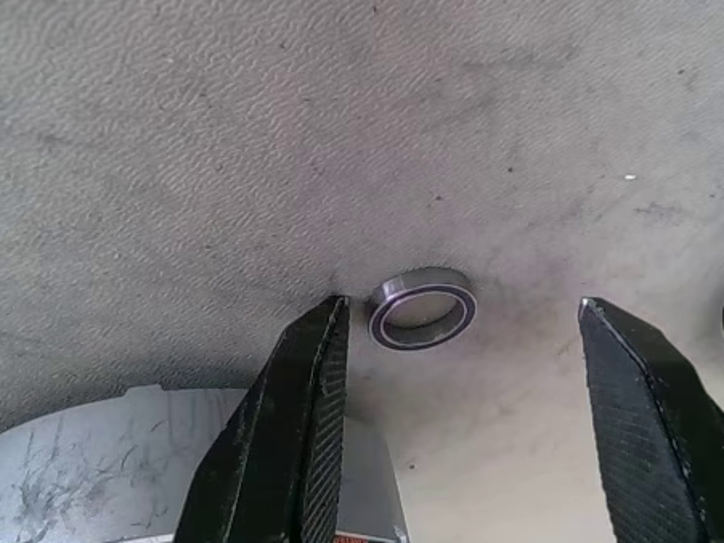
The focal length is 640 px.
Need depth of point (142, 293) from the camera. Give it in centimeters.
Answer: 9 cm
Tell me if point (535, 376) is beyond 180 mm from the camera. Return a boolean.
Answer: false
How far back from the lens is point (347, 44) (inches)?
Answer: 3 in
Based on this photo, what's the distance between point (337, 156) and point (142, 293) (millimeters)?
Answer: 35 mm
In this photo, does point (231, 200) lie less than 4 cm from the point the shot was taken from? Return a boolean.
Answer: false
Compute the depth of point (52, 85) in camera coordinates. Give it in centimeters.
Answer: 7 cm
